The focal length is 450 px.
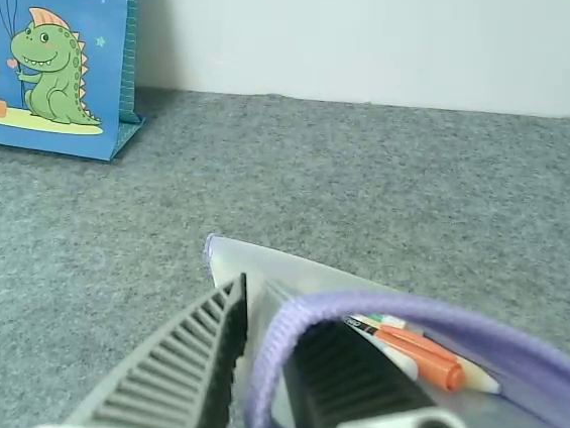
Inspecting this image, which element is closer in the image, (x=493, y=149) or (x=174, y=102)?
(x=493, y=149)

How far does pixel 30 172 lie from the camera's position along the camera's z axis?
16.70 inches

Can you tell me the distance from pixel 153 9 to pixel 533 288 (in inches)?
17.27

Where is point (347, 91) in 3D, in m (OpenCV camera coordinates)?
(0.070, -0.136, 0.507)

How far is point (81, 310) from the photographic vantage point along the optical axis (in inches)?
12.45

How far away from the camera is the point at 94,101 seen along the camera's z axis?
422mm

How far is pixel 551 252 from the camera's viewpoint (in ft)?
1.159

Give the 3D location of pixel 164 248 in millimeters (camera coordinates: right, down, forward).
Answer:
(-94, 27, 357)

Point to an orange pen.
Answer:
[421, 356]

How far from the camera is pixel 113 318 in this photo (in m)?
0.312

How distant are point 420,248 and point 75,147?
0.322 m

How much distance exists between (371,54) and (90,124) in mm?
289

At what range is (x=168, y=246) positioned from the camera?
35.8 centimetres

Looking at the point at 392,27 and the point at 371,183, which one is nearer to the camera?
the point at 371,183

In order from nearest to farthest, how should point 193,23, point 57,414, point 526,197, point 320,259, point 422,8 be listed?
1. point 57,414
2. point 320,259
3. point 526,197
4. point 422,8
5. point 193,23

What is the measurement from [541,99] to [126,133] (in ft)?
1.412

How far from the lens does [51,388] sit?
277 mm

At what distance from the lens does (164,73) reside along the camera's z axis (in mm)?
524
